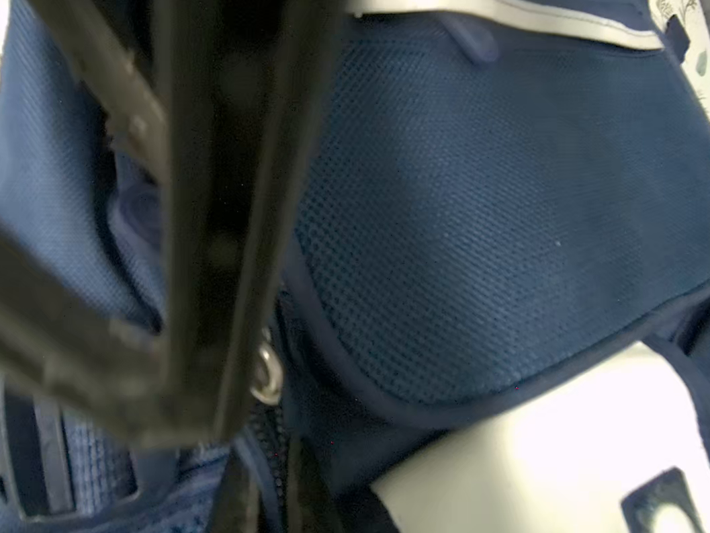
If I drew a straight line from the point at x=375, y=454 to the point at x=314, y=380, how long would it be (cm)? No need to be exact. 2 cm.
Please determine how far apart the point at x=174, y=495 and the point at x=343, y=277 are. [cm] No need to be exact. 5 cm.
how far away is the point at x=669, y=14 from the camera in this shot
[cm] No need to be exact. 39 cm.
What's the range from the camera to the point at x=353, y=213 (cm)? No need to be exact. 11 cm.
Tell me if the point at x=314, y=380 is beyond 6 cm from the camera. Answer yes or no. Yes.
